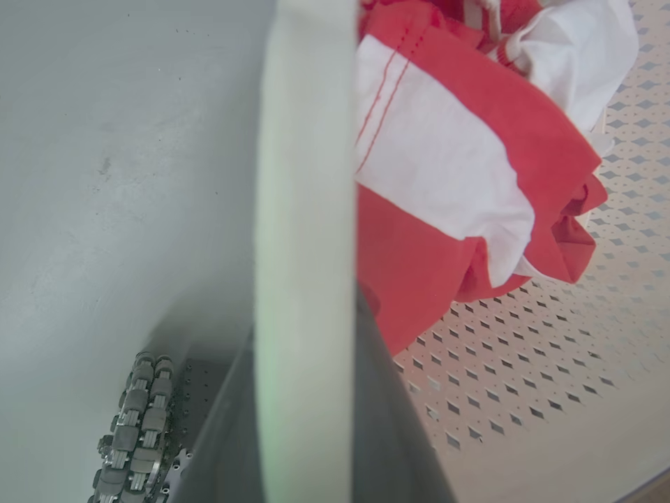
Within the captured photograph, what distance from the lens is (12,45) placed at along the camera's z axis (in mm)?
280

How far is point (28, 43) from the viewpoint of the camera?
283 mm

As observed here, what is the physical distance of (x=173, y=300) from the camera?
16.01 inches

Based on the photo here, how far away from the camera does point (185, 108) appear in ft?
1.109

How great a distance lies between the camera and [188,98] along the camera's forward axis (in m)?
0.335

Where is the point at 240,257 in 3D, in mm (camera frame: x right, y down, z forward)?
(-115, 7, 413)

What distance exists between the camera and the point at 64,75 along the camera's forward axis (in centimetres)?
30.0

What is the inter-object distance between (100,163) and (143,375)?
23.7 cm

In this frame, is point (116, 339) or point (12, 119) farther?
point (116, 339)

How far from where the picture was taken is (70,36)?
29.1 centimetres

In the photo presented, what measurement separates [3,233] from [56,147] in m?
0.109

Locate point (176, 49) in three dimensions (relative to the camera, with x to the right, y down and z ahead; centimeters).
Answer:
(-15.4, -19.7, 31.7)

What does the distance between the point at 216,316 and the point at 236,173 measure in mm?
183

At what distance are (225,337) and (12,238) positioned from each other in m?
0.255

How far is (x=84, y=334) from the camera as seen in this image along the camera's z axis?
1.280 ft

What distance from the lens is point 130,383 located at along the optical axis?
1.232ft

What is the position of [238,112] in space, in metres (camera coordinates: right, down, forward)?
(-0.102, -0.146, 0.351)

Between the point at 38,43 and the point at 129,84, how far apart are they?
0.272 feet

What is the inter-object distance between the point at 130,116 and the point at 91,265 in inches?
6.62
